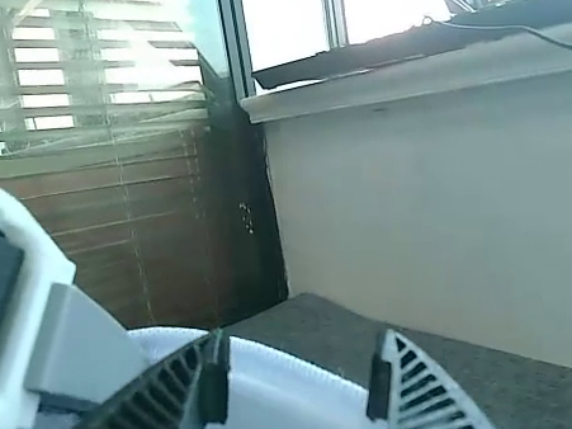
[request] What is the depth value of pixel x=6, y=131?
[reply] Looks like 0.620 m.
[request] What is the depth value of pixel x=222, y=404?
[reply] Looks like 0.117 m.
[request] What is the depth value of pixel x=194, y=210?
[reply] Looks like 0.731 m.
[request] What is the depth value of pixel x=464, y=330?
[reply] Looks like 0.569 m.
[request] What is the depth value of pixel x=396, y=194?
[reply] Looks like 0.610 m.
[request] What is the depth value of pixel x=364, y=140?
[reply] Looks like 0.628 m.
[request] Depth of pixel x=339, y=364 from the viewer?
[reply] Its depth is about 0.552 m.
